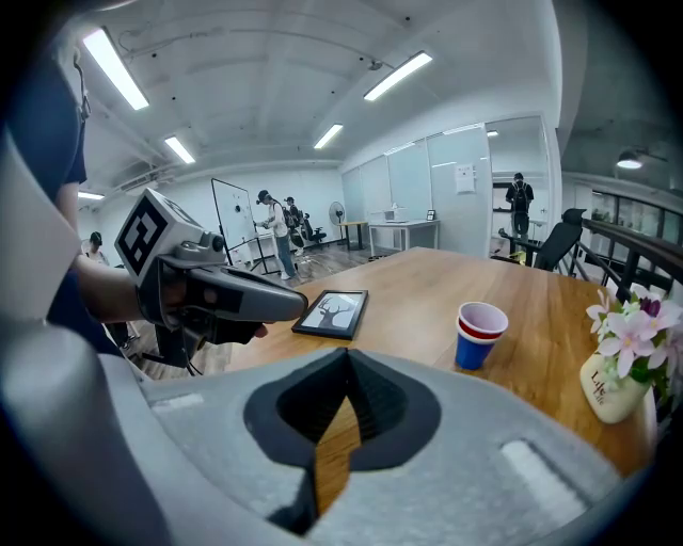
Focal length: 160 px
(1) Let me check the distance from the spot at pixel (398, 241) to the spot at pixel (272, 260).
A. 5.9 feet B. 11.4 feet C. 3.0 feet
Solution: B
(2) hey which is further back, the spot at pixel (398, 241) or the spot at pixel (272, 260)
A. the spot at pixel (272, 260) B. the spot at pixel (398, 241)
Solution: A
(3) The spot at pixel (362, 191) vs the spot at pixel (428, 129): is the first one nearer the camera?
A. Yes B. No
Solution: B
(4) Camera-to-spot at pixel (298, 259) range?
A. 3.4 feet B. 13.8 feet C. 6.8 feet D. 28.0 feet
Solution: B
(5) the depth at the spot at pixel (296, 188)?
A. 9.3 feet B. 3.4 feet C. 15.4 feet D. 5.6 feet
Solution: C
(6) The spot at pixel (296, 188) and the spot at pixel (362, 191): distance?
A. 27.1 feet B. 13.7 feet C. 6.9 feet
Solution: C
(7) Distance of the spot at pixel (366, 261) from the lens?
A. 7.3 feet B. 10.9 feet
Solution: B
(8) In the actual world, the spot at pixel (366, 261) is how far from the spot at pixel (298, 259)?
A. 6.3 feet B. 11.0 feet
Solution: A
